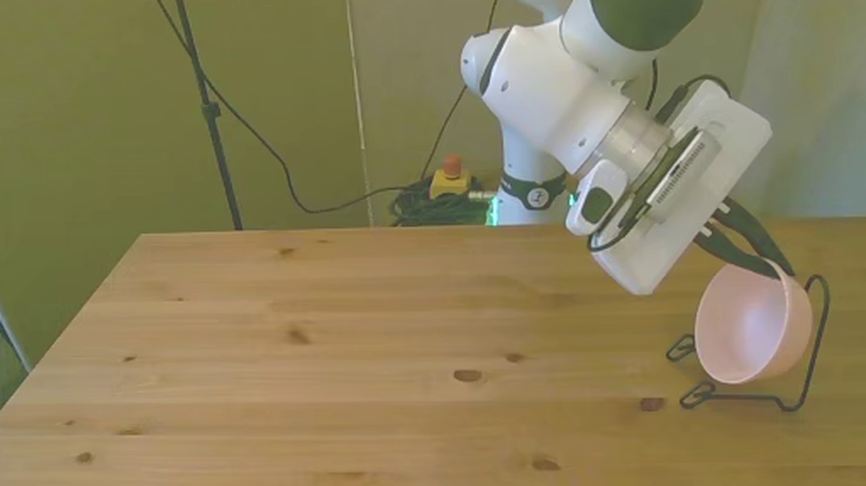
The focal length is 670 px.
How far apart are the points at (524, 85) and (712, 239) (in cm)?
22.6
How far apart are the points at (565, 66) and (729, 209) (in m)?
0.20
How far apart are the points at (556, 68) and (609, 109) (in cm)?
5.9
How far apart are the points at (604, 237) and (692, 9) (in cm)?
20.5
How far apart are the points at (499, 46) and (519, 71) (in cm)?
3.4
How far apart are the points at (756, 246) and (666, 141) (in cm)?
12.8
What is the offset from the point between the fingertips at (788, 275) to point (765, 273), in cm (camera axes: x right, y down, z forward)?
-2.6, -0.2, -0.8
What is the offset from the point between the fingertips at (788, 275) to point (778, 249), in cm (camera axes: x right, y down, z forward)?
-1.5, -2.3, -1.1
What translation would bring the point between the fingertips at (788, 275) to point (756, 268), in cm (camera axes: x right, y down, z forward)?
-3.5, -0.6, -0.9
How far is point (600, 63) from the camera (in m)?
0.62
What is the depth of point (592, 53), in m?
0.61
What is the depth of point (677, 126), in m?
0.62
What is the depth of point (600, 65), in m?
0.62
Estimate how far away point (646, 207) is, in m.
0.62
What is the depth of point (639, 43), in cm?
58.1
